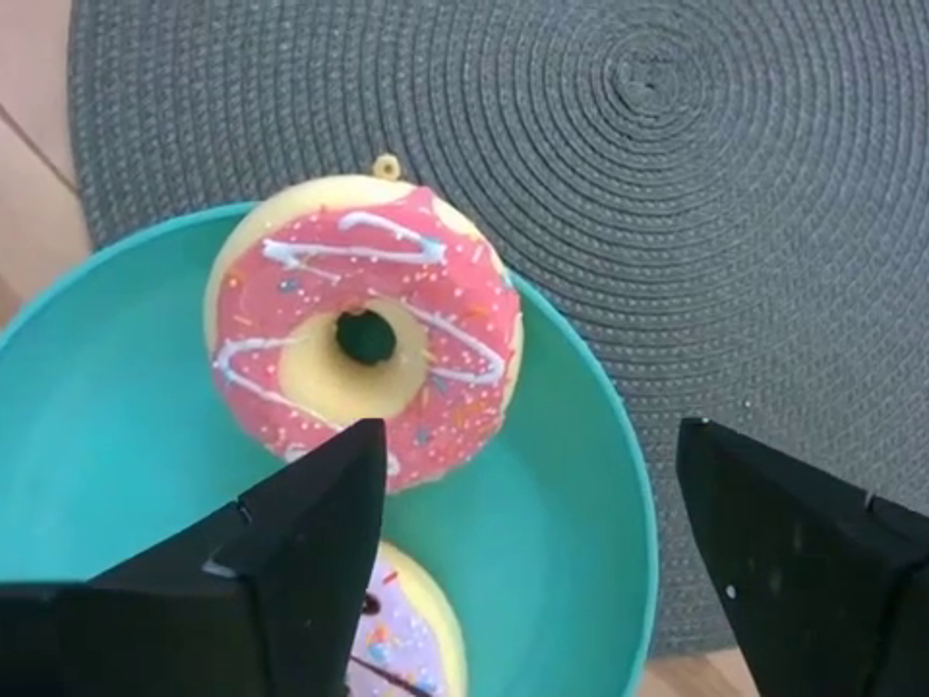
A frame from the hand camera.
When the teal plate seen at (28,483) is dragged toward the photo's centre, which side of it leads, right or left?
right
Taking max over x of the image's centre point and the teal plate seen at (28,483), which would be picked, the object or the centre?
the centre
